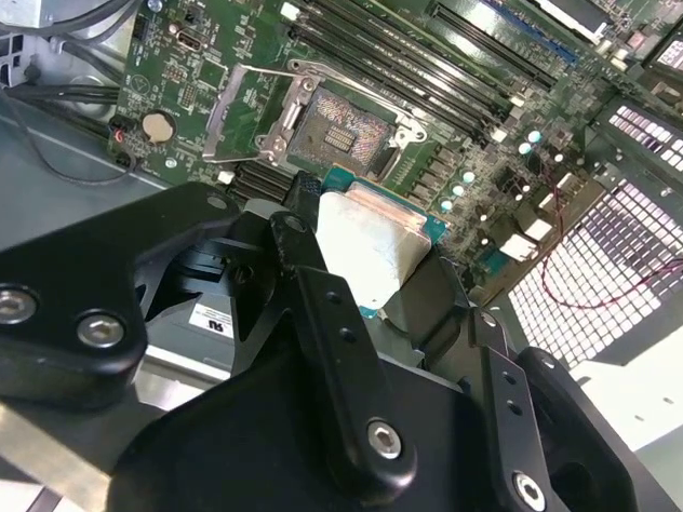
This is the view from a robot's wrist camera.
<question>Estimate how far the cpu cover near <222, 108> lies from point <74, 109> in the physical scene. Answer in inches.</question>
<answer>4.5 in</answer>
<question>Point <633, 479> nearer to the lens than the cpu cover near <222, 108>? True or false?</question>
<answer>true</answer>
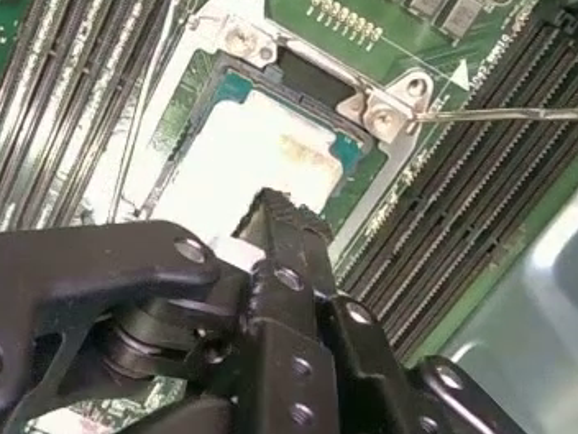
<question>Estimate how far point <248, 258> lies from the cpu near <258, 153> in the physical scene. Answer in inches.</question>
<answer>2.5 in</answer>
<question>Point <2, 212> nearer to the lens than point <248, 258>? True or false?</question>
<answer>false</answer>
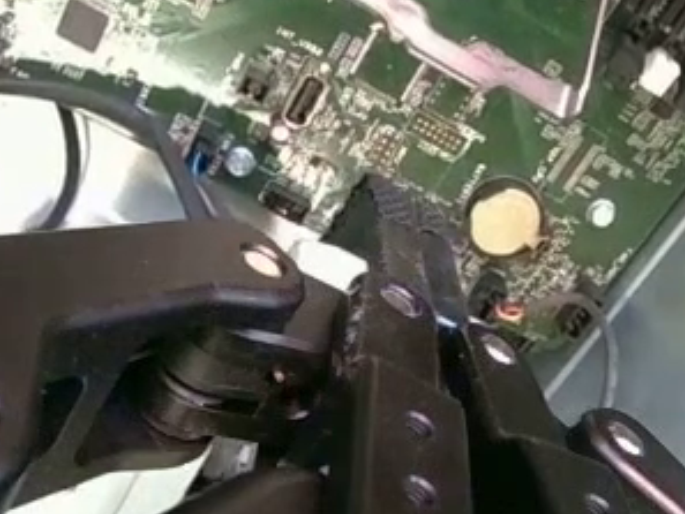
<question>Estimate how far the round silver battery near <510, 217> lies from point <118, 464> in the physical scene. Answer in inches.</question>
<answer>6.6 in</answer>
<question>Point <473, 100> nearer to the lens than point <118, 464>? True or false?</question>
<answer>false</answer>
